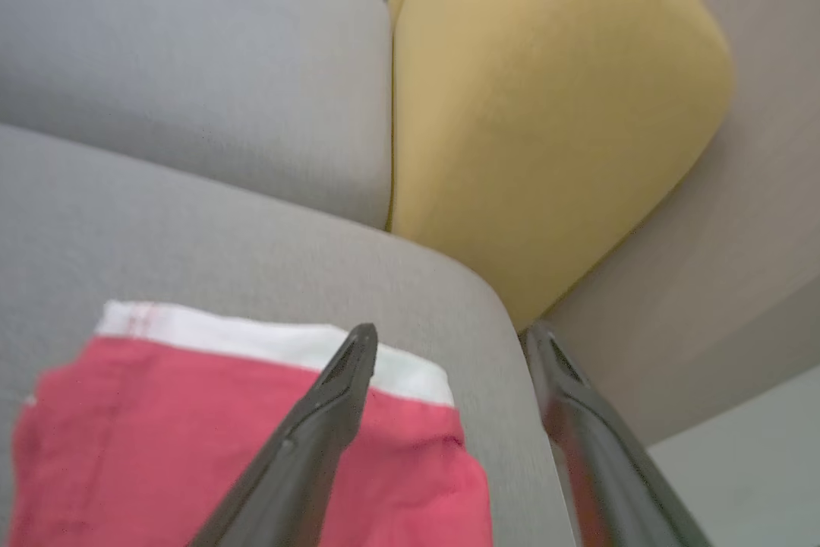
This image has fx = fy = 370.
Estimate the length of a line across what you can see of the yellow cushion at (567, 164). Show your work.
Actual size ≈ 38.4 cm
Edges: (394, 164), (691, 164)
Size in pixels = 691 − 394 = 297 px
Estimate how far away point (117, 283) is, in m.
0.228
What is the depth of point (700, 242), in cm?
45.5
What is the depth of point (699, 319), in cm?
44.5
